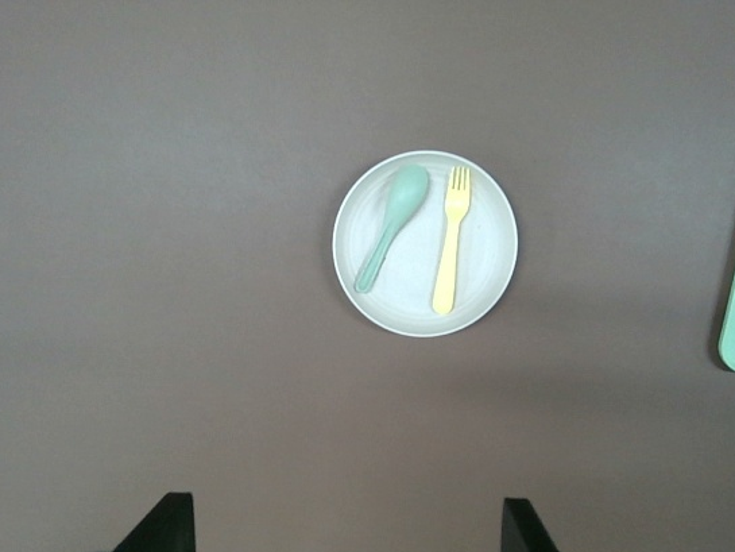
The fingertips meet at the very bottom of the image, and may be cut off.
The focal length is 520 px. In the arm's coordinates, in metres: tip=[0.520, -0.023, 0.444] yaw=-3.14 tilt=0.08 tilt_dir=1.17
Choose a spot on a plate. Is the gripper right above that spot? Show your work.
Plate: at (397, 304)
Where the gripper would land: (384, 325)
Offset right in the picture ≈ 0.014 m
Offset up in the picture ≈ 0.022 m
Picture right, in the arm's axes = (cos(yaw), sin(yaw)) = (cos(-3.14), sin(-3.14)) = (-1.000, -0.002)
Picture up, in the arm's axes = (-sin(yaw), cos(yaw)) = (0.002, -1.000)
Move = offset right · picture right + offset up · picture up = 0.014 · (-1.000, -0.002) + 0.022 · (0.002, -1.000) = (-0.014, -0.022) m
Goal = tip + move = (0.520, -0.023) + (-0.014, -0.022) = (0.506, -0.045) m
Distance to move = √((-0.014)² + (-0.022)²) = 0.026 m
Lined up (within 0.02 m)? 0.026 ≥ 0.02, so no
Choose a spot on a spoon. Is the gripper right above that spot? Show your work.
Spoon: at (409, 188)
Where the gripper would land: (384, 325)
Offset right in the picture ≈ 0.029 m
Offset up in the picture ≈ 0.147 m
Picture right, in the arm's axes = (cos(yaw), sin(yaw)) = (cos(-3.14), sin(-3.14)) = (-1.000, -0.002)
Picture up, in the arm's axes = (-sin(yaw), cos(yaw)) = (0.002, -1.000)
Move = offset right · picture right + offset up · picture up = 0.029 · (-1.000, -0.002) + 0.147 · (0.002, -1.000) = (-0.029, -0.147) m
Goal = tip + move = (0.520, -0.023) + (-0.029, -0.147) = (0.491, -0.170) m
Distance to move = √((-0.029)² + (-0.147)²) = 0.150 m
Lined up (within 0.02 m)? 0.150 ≥ 0.02, so no
